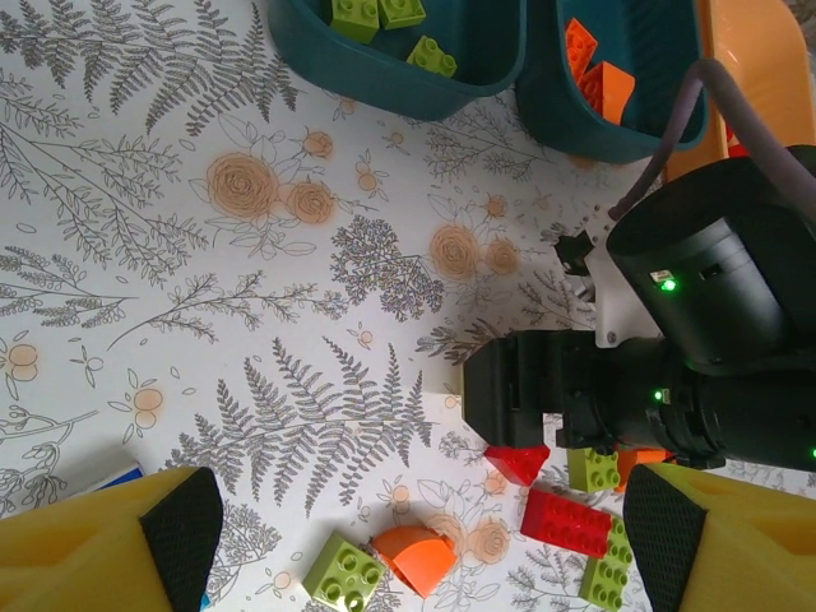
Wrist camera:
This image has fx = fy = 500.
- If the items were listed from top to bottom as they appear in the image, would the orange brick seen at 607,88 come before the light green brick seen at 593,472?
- Yes
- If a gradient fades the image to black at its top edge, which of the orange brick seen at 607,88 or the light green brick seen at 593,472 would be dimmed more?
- The orange brick
